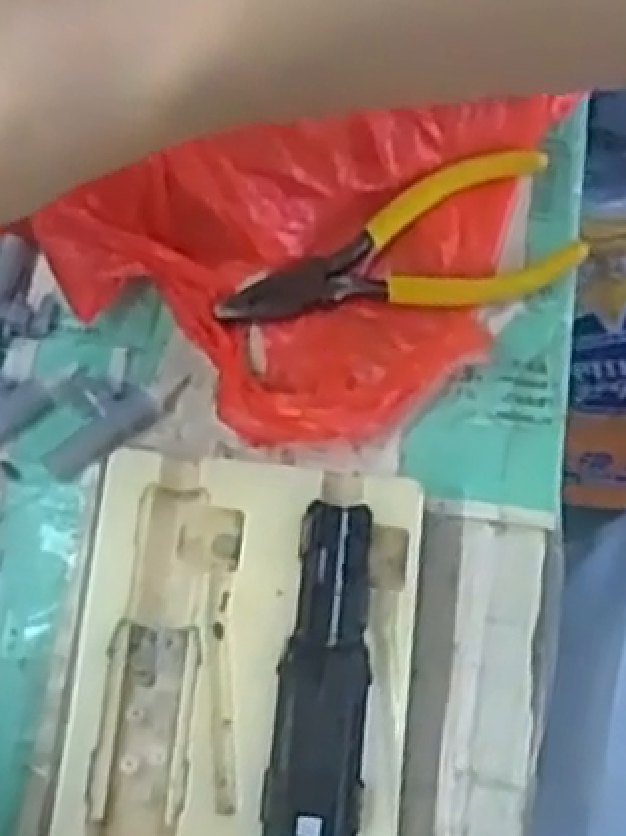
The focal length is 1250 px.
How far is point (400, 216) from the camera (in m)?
0.384
